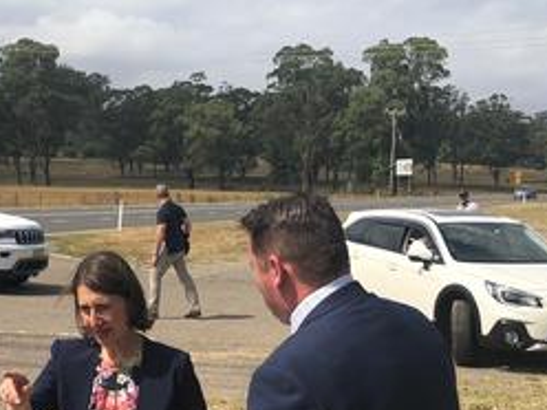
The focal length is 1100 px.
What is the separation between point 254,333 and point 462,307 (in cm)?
303

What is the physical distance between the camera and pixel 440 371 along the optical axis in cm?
229

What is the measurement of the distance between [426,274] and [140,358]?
9.63m

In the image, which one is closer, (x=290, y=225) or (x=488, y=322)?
(x=290, y=225)

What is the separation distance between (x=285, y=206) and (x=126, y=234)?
27996 millimetres

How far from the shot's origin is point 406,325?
7.47 feet

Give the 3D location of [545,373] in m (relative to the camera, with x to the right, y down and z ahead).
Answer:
(2.84, 1.77, 11.81)

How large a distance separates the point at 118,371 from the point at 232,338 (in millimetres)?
10308

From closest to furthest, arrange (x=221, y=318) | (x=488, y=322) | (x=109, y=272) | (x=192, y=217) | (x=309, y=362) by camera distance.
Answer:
(x=309, y=362)
(x=109, y=272)
(x=488, y=322)
(x=221, y=318)
(x=192, y=217)

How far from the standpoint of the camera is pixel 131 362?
332 cm

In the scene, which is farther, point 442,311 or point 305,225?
point 442,311

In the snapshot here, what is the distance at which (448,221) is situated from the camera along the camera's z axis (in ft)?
44.4

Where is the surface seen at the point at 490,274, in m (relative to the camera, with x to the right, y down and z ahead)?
(2.34, 0.76, 12.18)

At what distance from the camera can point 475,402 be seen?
31.8ft

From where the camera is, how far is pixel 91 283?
3242 mm

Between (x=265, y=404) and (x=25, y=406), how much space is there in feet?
4.19

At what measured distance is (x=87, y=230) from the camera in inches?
1332

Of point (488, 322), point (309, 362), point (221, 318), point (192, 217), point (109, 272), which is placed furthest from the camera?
point (192, 217)

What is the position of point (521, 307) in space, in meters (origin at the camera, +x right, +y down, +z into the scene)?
(2.58, 1.08, 11.76)

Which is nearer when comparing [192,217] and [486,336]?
[486,336]

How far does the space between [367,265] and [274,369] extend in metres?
11.9

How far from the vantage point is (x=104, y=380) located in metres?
3.28

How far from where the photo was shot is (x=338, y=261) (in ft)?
7.74
